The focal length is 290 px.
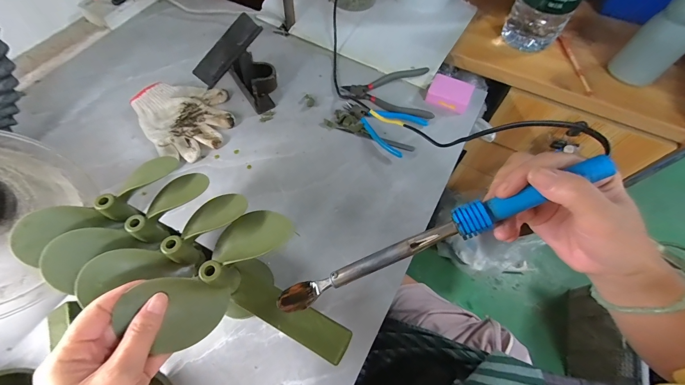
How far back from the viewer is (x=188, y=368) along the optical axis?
0.351 m

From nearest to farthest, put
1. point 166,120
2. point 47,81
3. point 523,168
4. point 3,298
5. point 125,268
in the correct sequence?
point 523,168, point 125,268, point 3,298, point 166,120, point 47,81

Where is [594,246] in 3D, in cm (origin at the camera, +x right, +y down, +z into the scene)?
(18.5, 4.0, 21.1)

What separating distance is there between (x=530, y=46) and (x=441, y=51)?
0.198 metres

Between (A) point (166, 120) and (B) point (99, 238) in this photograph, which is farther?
(A) point (166, 120)

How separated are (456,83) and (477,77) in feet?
0.489

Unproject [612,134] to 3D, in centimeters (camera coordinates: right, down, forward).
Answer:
(52.7, -11.2, 56.3)

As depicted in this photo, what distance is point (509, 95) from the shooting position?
0.617 metres

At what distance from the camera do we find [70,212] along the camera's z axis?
289 mm

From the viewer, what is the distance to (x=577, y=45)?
0.641m

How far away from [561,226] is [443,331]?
1.038 feet

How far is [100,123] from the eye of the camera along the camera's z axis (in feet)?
1.787

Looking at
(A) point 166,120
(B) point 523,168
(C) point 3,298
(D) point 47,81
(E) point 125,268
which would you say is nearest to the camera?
(B) point 523,168

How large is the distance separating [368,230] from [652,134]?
57.2 cm

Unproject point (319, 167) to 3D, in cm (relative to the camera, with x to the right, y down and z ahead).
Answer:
(-3.8, -4.2, 48.3)

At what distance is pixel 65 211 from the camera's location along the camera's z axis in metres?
0.288

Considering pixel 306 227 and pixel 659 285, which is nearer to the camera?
pixel 659 285

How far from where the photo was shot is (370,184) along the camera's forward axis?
46.9 cm

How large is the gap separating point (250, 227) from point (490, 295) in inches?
43.21

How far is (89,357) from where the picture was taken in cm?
20.8

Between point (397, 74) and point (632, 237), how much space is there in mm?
480

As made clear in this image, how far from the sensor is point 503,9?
704mm

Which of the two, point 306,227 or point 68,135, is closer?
point 306,227
